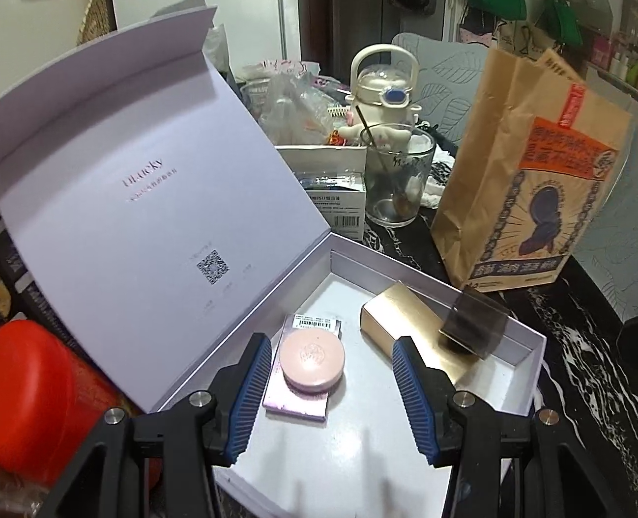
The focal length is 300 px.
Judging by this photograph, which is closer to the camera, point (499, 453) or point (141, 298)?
point (499, 453)

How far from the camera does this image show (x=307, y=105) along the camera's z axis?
34.1 centimetres

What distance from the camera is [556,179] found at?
19.1 centimetres

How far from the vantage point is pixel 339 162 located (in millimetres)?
310

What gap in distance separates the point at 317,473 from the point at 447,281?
0.765ft

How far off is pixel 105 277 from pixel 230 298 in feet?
0.311

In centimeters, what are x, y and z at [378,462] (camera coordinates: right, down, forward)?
(4.4, 15.7, 19.1)

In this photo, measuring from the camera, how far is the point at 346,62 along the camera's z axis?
2972 millimetres

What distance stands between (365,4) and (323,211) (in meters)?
3.190

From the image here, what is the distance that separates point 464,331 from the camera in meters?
0.195

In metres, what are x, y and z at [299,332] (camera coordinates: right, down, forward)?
(-0.016, 0.057, 0.232)

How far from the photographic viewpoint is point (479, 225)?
237 millimetres

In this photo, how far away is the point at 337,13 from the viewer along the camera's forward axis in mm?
2630

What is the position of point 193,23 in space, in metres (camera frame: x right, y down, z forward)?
(-0.108, -0.199, 0.181)

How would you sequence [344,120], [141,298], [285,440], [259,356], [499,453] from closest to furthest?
[499,453], [259,356], [141,298], [285,440], [344,120]

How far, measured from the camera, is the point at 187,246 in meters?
0.202

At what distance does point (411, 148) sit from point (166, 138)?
0.967 ft

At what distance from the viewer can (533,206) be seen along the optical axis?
0.697ft

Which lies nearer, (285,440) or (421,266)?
(285,440)

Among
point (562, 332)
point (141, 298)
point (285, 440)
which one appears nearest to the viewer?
point (141, 298)

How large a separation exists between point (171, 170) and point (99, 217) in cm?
6.5

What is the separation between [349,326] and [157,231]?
18.5 centimetres

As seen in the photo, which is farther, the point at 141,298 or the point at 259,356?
the point at 141,298
